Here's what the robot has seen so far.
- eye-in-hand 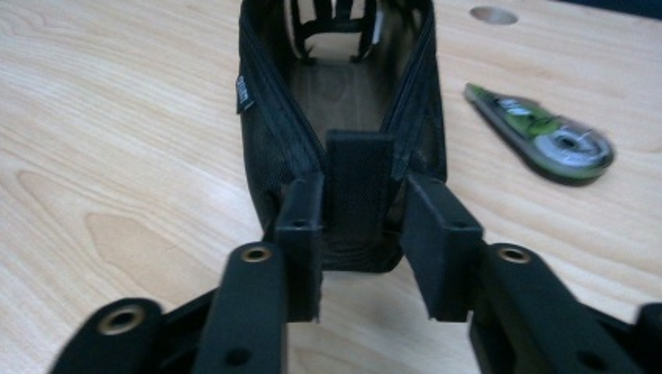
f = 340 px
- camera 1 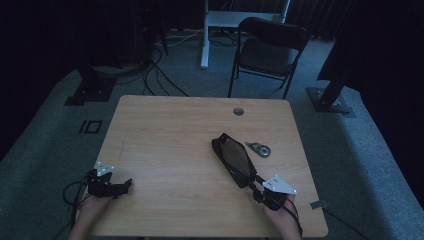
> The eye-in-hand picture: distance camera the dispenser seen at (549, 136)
8.0 in or so.
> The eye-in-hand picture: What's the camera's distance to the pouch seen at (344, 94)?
I'd say 9.5 in.
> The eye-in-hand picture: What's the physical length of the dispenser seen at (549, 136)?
3.4 in or so.
